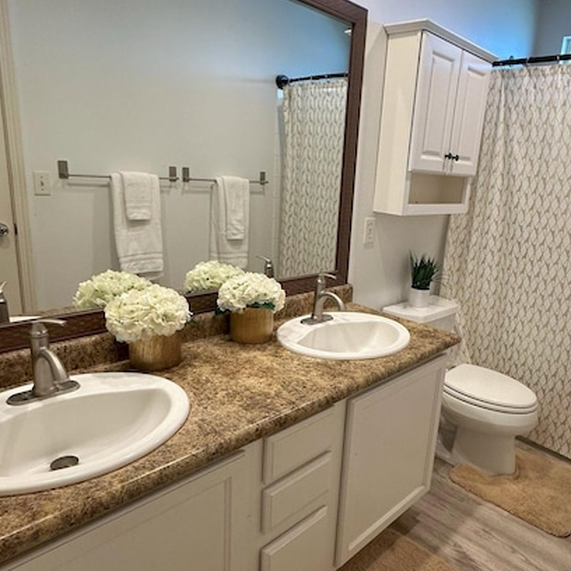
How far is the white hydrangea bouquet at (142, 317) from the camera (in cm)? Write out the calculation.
Edges: (105, 322), (189, 306)
Actual size: about 21.1 cm
Size in pixels = sqrt((189 - 105)^2 + (322 - 306)^2) = 86 px
Focal length: about 460 px
Distance = focal length * actual size / size in pixels = 460 * 21.1 / 86 = 112.9 cm
